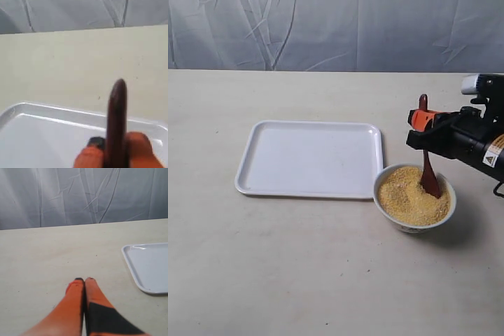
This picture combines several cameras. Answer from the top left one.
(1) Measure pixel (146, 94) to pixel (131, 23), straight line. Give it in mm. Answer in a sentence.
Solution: Pixel (146, 94) and pixel (131, 23) are 352 mm apart.
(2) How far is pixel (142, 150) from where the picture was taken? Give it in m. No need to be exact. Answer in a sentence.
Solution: Pixel (142, 150) lies at roughly 0.10 m from the camera.
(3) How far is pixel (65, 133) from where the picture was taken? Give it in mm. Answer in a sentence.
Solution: Seen from the camera, pixel (65, 133) lies at a depth of 362 mm.
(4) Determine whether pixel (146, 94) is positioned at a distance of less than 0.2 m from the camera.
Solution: nope
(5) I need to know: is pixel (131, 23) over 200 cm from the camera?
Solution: nope
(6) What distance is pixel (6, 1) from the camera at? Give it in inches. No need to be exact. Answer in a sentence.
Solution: Pixel (6, 1) has a depth from the camera of 33 in.
